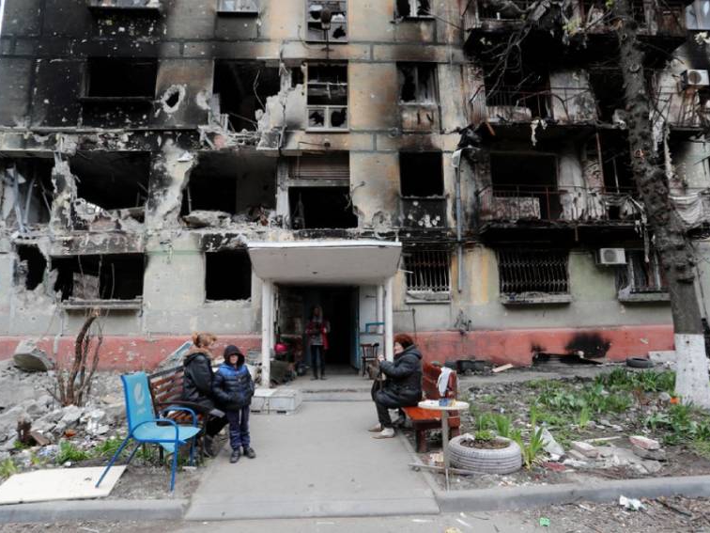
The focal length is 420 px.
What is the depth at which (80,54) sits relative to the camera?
13843mm

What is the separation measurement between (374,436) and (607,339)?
10.6 m

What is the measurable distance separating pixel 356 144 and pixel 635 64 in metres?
7.85

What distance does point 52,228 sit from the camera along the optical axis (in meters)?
13.1

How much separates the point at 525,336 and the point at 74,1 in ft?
61.0

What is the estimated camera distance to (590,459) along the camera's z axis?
5.04 m

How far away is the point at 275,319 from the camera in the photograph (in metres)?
11.4

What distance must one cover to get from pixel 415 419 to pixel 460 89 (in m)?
12.5

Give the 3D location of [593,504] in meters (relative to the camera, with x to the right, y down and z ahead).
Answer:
(2.31, 2.31, 4.05)

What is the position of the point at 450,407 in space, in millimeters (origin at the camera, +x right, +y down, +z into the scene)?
(1039, 1537, 4551)

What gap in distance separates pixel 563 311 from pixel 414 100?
8872mm

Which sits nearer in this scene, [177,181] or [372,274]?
[372,274]

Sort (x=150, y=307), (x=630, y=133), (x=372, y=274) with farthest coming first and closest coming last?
(x=150, y=307)
(x=372, y=274)
(x=630, y=133)

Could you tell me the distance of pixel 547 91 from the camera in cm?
1432

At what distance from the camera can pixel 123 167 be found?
14703 mm

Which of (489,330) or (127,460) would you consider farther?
(489,330)

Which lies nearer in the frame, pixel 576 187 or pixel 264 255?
pixel 264 255

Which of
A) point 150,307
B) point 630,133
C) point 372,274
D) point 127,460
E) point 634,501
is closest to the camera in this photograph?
point 634,501

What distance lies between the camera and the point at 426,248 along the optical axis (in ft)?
44.0

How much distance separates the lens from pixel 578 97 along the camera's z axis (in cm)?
1447

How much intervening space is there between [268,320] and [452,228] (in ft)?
22.3

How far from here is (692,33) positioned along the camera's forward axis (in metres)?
15.8

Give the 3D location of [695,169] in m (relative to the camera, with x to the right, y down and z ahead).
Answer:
(12.19, -3.46, 14.95)
